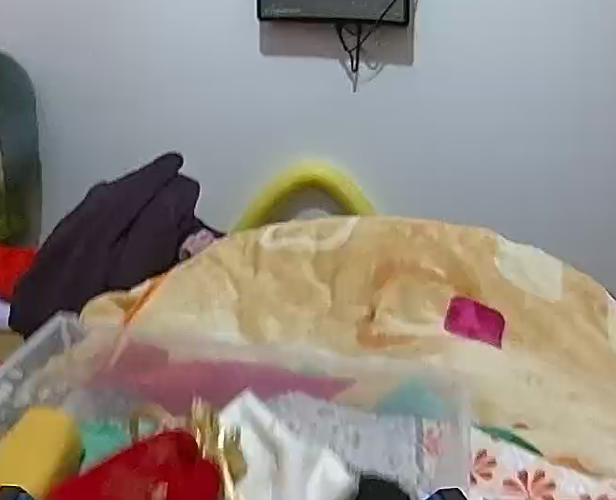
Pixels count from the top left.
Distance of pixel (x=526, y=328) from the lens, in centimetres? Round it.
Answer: About 76 cm.
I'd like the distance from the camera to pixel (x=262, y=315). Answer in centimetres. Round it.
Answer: About 79 cm.
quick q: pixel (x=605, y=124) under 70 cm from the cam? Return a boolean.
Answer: False
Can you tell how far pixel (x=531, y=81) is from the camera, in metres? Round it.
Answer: About 1.43 m.
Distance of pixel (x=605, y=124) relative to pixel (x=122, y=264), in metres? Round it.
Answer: About 1.30 m.
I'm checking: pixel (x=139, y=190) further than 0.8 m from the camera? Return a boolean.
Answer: True
